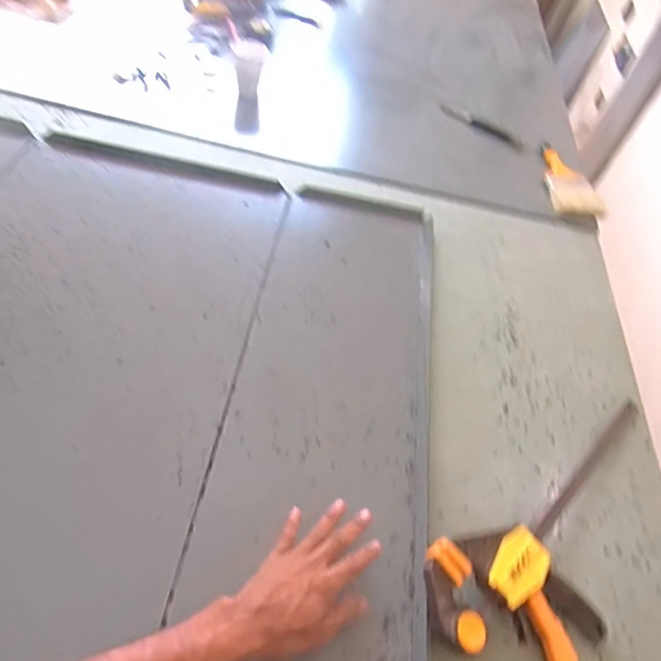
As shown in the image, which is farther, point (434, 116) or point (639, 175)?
point (639, 175)

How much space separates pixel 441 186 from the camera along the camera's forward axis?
1.14 meters

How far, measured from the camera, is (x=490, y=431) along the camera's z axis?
27.43 inches

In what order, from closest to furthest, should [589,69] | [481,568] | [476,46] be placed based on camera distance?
[481,568] < [476,46] < [589,69]

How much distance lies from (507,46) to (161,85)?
100.4cm

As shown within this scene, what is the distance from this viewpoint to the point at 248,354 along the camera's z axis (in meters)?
0.70

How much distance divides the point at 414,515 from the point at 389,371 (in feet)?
0.61

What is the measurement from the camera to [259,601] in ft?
1.51

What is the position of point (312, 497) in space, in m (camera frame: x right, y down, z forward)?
(-0.020, 0.190, 0.594)

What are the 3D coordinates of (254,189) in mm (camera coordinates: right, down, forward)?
(-134, -248, 923)

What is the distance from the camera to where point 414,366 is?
2.326ft

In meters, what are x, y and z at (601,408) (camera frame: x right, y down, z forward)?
(0.386, 0.110, 0.745)

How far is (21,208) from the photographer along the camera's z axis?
2.661 ft

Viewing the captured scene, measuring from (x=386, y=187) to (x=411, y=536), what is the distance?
65.2 cm

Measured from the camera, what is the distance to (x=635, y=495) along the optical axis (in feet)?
2.20

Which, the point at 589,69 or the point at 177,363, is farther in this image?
the point at 589,69

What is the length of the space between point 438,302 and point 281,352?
0.27 meters

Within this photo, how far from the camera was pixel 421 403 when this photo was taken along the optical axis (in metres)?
0.68

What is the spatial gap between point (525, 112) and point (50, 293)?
113.6 centimetres

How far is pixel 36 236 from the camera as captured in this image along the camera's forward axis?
2.572 ft

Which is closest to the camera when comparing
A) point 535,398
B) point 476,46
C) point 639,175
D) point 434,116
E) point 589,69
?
point 535,398

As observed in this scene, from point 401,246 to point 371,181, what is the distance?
20.9cm

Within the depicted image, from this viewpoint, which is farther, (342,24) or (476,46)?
(342,24)
